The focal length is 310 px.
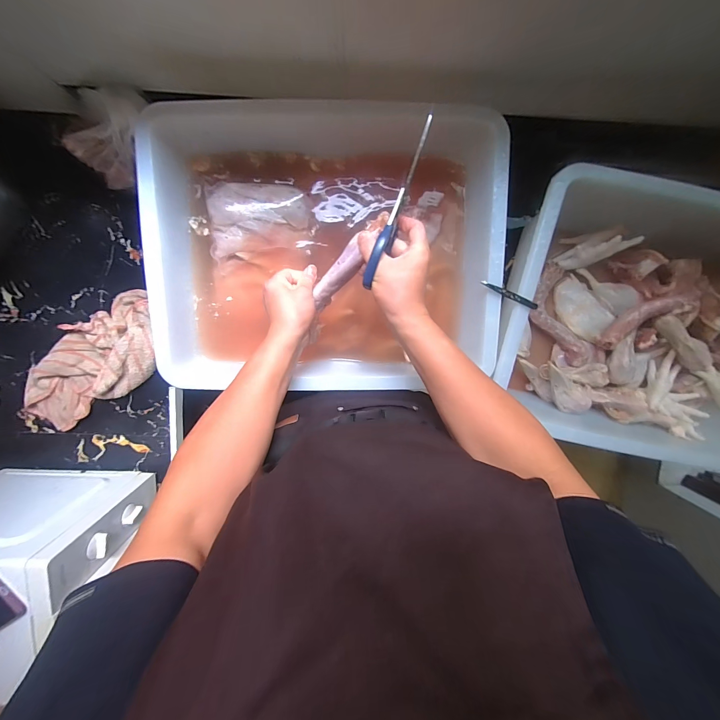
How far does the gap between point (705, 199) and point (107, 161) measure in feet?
2.87

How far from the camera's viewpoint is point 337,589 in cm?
18.6

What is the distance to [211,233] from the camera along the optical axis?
466 millimetres

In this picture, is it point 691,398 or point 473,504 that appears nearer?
point 473,504

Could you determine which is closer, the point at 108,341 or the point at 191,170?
the point at 191,170

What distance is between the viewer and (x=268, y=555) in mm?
198

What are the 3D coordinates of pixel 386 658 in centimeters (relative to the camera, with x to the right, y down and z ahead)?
(1.3, 14.8, 15.6)

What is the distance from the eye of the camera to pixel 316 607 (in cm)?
17.7

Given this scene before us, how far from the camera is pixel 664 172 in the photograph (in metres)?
0.72

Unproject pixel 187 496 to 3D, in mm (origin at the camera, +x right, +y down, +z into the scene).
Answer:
(-164, 130, 299)

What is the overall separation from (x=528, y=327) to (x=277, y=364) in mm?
439

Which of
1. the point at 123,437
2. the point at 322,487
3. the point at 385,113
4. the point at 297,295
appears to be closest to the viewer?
the point at 322,487

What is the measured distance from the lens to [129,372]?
1.847 ft

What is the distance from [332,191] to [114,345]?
0.45 m

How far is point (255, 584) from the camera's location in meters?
0.18

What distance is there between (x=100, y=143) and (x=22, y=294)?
0.989 ft

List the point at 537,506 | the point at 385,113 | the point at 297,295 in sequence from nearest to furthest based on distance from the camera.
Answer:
the point at 537,506
the point at 297,295
the point at 385,113

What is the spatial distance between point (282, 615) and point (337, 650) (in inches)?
1.37

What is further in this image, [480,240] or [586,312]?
[586,312]

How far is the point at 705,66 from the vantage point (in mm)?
617

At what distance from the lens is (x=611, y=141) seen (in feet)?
2.58

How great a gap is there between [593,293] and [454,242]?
279 mm

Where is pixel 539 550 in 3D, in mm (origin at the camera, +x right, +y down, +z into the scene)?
(104, 111, 182)
